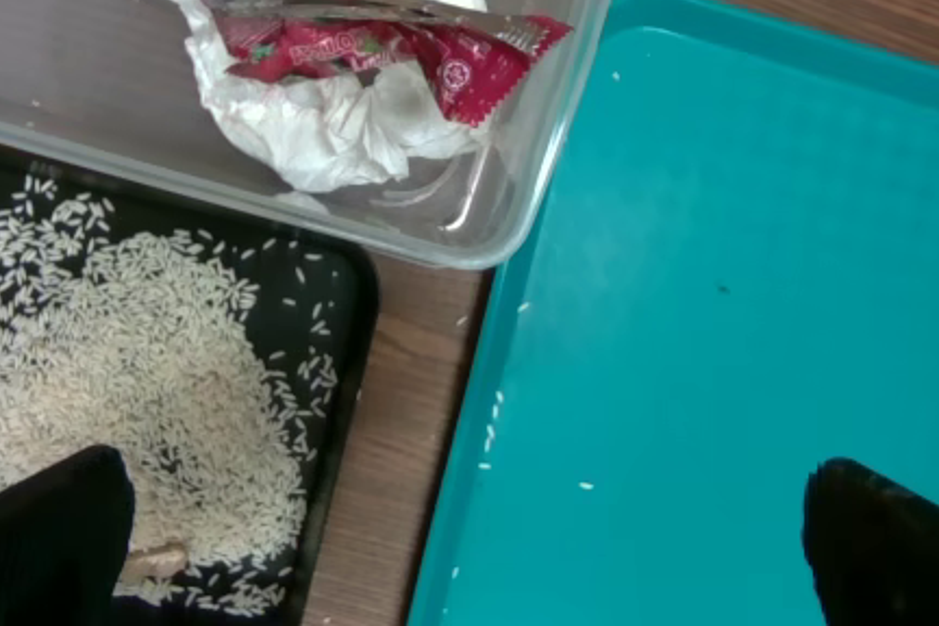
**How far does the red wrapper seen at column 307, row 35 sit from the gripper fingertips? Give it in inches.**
8.2 inches.

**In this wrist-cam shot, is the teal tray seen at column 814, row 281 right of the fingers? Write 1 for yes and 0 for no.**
1

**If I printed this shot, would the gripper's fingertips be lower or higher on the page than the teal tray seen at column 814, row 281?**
In the shot, the gripper's fingertips appear lower than the teal tray seen at column 814, row 281.

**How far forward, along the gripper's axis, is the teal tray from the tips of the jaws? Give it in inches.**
8.7 inches in the pointing direction.

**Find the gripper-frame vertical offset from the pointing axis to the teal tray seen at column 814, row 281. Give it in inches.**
The TCP, moving up or down in the tool frame to center on the teal tray seen at column 814, row 281, needs to go 3.7 inches down.

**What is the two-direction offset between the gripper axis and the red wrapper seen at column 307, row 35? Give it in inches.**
It's 2.4 inches left and 0.9 inches up in the gripper's frame.

